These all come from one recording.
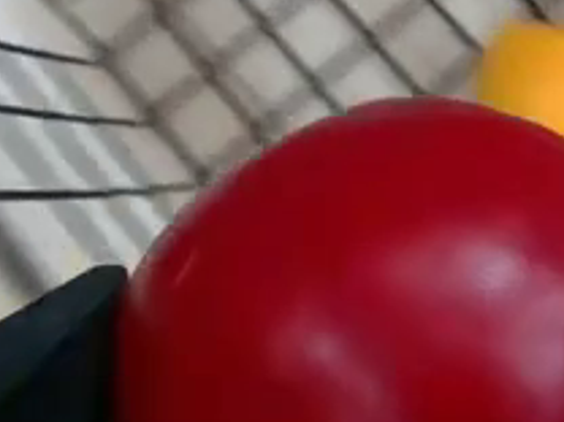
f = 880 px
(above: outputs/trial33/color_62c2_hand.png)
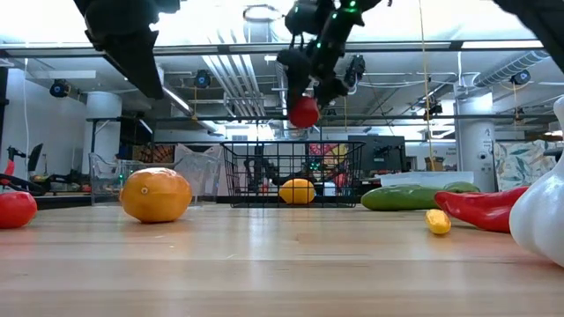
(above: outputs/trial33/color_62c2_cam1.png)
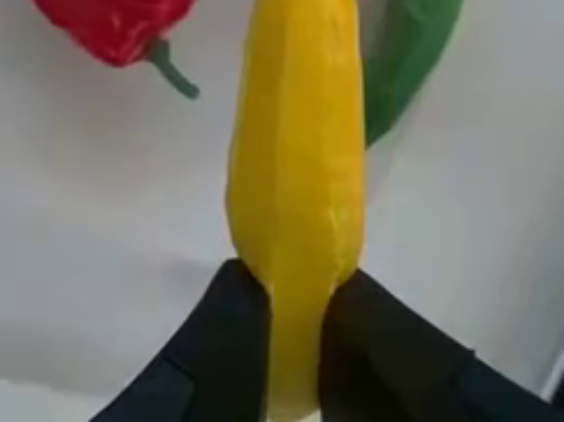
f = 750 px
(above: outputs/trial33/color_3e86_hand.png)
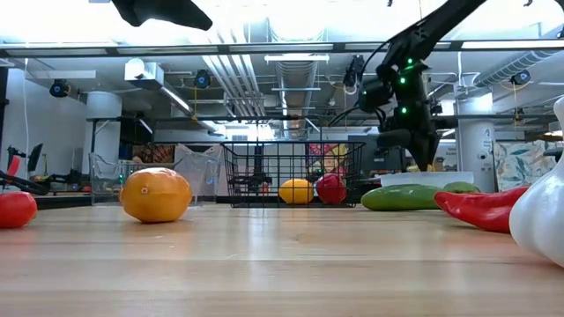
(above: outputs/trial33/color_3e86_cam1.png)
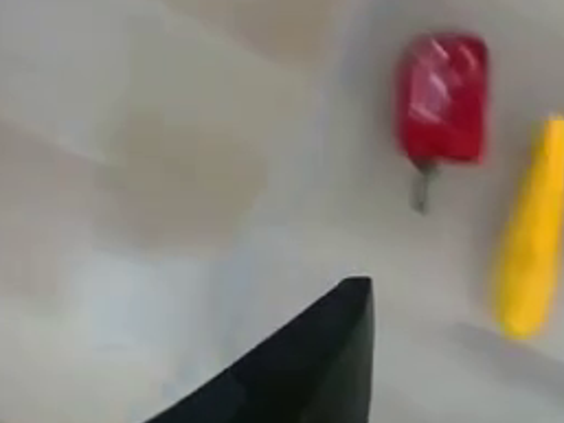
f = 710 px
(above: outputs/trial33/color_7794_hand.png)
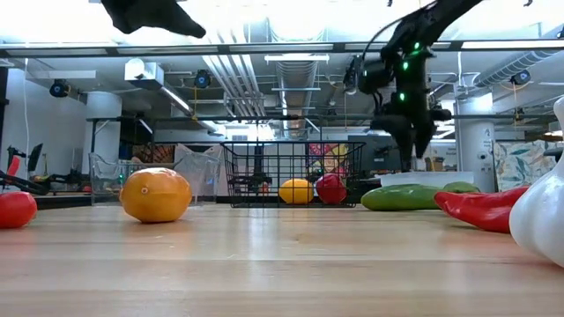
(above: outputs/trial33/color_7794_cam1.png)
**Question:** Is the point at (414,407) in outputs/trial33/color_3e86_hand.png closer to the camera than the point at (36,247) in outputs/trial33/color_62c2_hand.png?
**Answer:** yes

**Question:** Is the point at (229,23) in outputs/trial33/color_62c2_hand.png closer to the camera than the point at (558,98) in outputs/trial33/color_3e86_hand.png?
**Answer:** no

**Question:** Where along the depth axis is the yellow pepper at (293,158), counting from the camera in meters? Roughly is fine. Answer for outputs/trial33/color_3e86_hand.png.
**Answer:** 0.09

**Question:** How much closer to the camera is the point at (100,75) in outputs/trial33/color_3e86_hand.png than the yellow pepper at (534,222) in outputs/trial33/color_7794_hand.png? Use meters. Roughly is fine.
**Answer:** 0.03

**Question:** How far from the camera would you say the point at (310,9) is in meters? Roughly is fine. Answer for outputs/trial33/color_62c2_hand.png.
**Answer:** 0.31

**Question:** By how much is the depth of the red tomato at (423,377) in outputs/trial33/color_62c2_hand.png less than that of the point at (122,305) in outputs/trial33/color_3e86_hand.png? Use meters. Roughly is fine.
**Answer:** 0.11

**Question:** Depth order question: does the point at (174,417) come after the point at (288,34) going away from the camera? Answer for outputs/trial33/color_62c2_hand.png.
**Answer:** no

